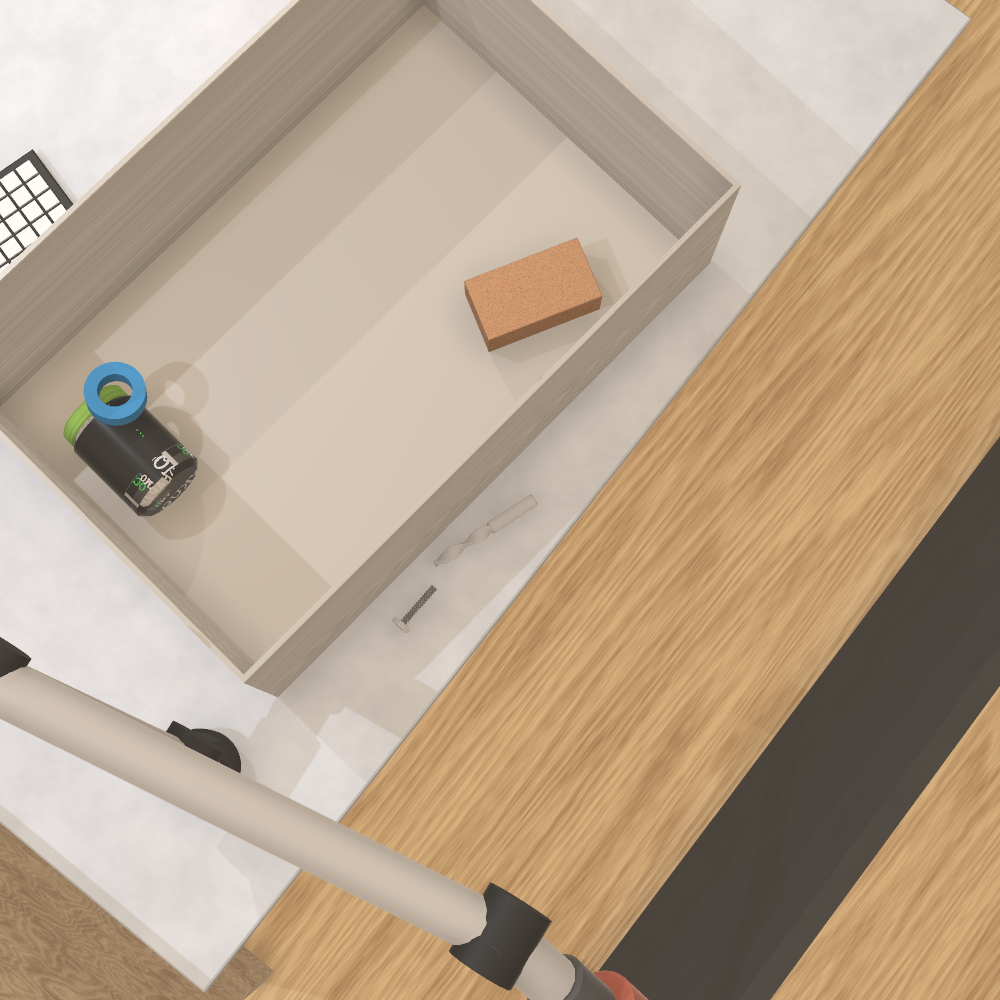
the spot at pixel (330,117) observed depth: 1.70 m
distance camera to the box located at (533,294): 1.62 m
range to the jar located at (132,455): 1.56 m
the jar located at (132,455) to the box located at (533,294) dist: 0.41 m
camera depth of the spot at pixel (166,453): 1.57 m
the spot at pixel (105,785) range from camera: 1.59 m
